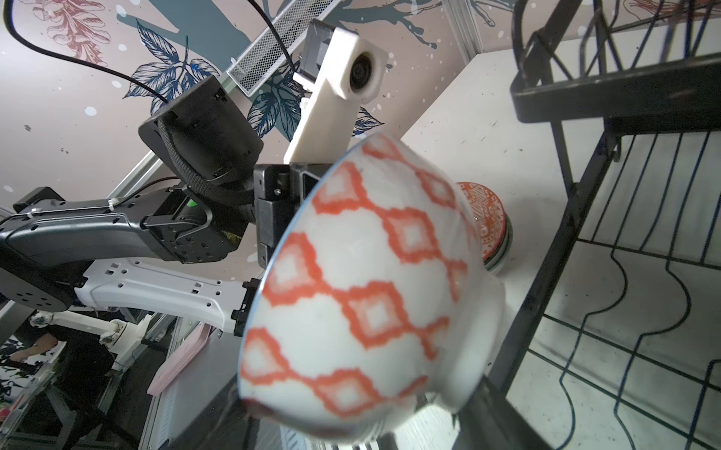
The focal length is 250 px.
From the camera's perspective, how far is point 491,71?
0.601 metres

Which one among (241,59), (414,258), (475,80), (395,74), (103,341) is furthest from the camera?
(103,341)

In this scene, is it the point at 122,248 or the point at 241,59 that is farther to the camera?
the point at 241,59

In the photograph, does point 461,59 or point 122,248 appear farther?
point 461,59

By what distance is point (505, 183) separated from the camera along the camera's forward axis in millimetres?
402

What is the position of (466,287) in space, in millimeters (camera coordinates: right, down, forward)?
(29, 17, 68)

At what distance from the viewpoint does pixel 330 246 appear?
0.201ft

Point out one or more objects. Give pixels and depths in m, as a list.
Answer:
- rack (624,98): 0.101 m

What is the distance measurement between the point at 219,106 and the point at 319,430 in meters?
0.201

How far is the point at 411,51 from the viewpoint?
2.225ft

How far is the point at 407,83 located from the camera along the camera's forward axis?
2.321 ft

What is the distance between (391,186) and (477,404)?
5.7 centimetres

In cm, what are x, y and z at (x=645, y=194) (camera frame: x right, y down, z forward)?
(31.2, -2.8, 27.5)

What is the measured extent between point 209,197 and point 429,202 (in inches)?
7.81

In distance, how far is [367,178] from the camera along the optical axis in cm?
6.9

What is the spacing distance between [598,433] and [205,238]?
371mm

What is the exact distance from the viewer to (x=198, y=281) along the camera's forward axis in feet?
1.250

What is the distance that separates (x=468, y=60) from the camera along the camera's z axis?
0.738 metres
